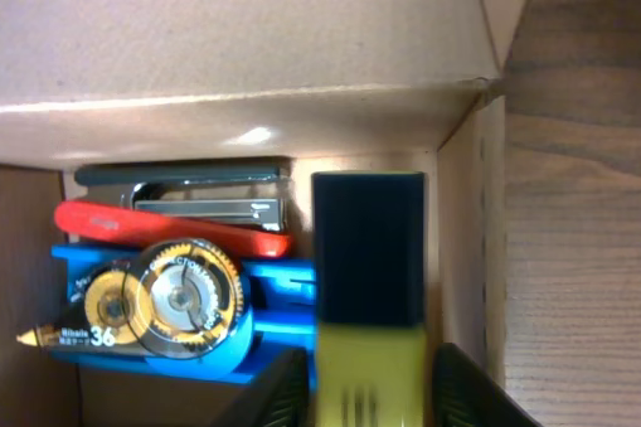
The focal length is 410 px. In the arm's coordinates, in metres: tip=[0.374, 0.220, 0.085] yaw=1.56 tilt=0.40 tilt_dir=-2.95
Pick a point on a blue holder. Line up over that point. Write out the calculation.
Blue holder: pixel (275, 326)
Going straight down, the gripper lands at: (366, 375)
Error right in the picture ~ -0.045 m
Error up in the picture ~ -0.009 m, after correcting for the viewing angle (in raw pixels, the point is above the landing spot)
Picture right, in the arm's axes = (cos(yaw), sin(yaw)) = (cos(1.56), sin(1.56)) = (0.011, 1.000)
Picture up, in the arm's axes = (-sin(yaw), cos(yaw)) = (-1.000, 0.011)
Move = error right * picture right + error up * picture up = -0.045 * (0.011, 1.000) + (-0.009) * (-1.000, 0.011) = (0.009, -0.045) m
Target = tip + move = (0.374, 0.220) + (0.009, -0.045) = (0.383, 0.175) m
Distance to move = sqrt(0.009**2 + (-0.045)**2) = 0.046 m
Lined up before the move (within 0.02 m)? 0.046 >= 0.02, so no
